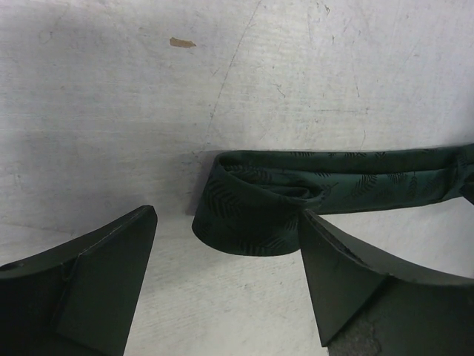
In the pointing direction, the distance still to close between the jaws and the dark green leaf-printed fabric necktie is 0.6 centimetres.
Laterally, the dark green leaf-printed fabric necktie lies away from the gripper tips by 1.5 centimetres to the right.
